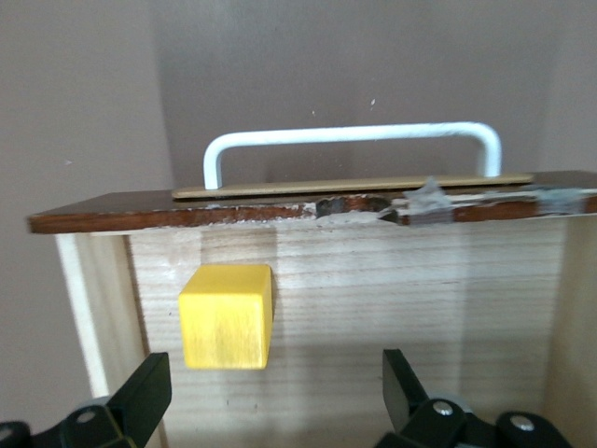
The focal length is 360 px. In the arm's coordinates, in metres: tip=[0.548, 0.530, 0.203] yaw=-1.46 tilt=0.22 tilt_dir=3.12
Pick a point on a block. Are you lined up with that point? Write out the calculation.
Block: at (227, 316)
Going straight down, the gripper lands at: (286, 275)
Offset right in the picture: about -0.028 m
Offset up in the picture: about 0.002 m
Picture right, in the arm's axes = (cos(yaw), sin(yaw)) = (cos(-1.46), sin(-1.46)) = (0.111, -0.994)
Picture up, in the arm's axes = (-sin(yaw), cos(yaw)) = (0.994, 0.111)
Move = offset right * picture right + offset up * picture up = -0.028 * (0.111, -0.994) + 0.002 * (0.994, 0.111) = (-0.001, 0.028) m
New position = tip + move = (0.548, 0.530) + (-0.001, 0.028) = (0.547, 0.558) m
Length of the move = sqrt((-0.001)^2 + 0.028^2) = 0.028 m
Lined up (within 0.02 m)? 0.028 >= 0.02, so no
